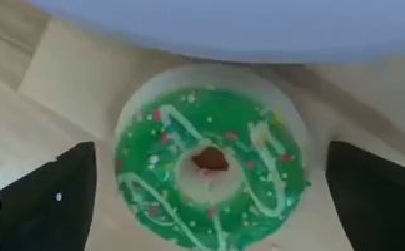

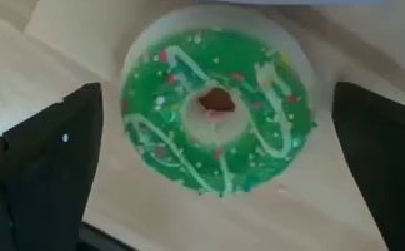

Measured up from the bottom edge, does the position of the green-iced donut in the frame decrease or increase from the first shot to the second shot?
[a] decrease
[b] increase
[b] increase
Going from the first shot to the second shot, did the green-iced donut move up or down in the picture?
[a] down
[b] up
[b] up
